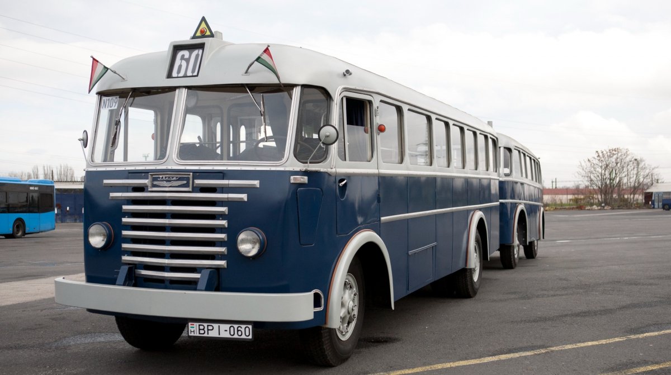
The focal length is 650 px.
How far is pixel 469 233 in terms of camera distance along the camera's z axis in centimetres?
985

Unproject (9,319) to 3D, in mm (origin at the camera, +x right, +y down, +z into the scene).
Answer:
(-4194, 1696, 8414)

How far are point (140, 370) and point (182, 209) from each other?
5.38 ft

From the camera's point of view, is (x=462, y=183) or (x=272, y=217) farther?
(x=462, y=183)

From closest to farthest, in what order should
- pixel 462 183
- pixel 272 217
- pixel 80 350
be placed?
pixel 272 217, pixel 80 350, pixel 462 183

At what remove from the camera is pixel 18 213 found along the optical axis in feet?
103

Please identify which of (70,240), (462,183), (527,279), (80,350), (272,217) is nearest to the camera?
(272,217)

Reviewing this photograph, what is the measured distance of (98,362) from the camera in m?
6.11

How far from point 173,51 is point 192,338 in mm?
3293

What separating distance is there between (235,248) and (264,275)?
0.31 m

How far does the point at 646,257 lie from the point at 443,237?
9.25 meters

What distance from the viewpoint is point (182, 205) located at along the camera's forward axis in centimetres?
530

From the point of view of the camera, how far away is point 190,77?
5.62 meters

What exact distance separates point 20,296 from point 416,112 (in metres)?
7.09

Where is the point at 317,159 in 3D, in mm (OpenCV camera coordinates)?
(-149, -237, 5543)

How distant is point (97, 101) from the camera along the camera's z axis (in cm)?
611

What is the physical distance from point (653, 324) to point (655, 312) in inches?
36.1

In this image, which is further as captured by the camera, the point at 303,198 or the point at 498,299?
the point at 498,299

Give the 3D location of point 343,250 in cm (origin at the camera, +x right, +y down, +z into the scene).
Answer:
(7, 55, 572)

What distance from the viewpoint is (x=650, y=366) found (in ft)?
18.8

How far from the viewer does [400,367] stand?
582 cm

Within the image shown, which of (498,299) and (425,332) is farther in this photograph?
(498,299)

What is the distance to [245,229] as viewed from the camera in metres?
5.17
